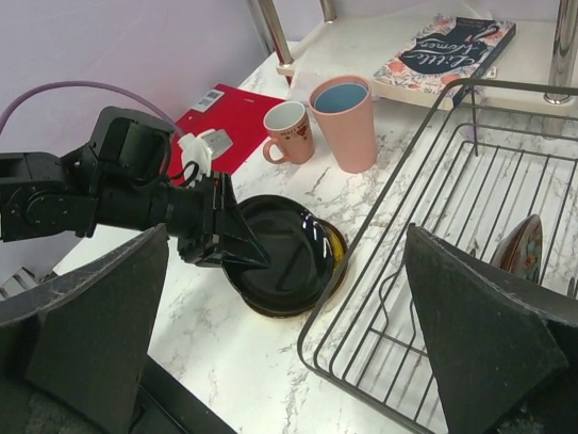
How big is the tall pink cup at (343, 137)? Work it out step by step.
Actual size ≈ 14.0 cm
Opposite edges: (338, 77), (347, 172)
Size in the image = √((347 − 338)² + (172 − 77)²) = 95 px
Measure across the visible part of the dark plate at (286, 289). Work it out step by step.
Actual size ≈ 14.3 cm
Opposite edges: (266, 313), (295, 203)
Size in the image = √((295 − 266)² + (313 − 203)²) = 114 px
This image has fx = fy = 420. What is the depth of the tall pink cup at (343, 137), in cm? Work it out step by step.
Depth = focal length × actual size / size in the image = 420 × 14.0 / 95 = 61.9 cm
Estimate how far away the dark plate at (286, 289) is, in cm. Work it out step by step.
Depth = focal length × actual size / size in the image = 420 × 14.3 / 114 = 52.7 cm
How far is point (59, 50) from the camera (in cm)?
68.9
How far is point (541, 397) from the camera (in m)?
0.069
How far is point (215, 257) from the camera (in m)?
0.460
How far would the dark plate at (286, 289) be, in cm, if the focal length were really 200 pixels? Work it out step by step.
Depth = focal length × actual size / size in the image = 200 × 14.3 / 114 = 25.1 cm
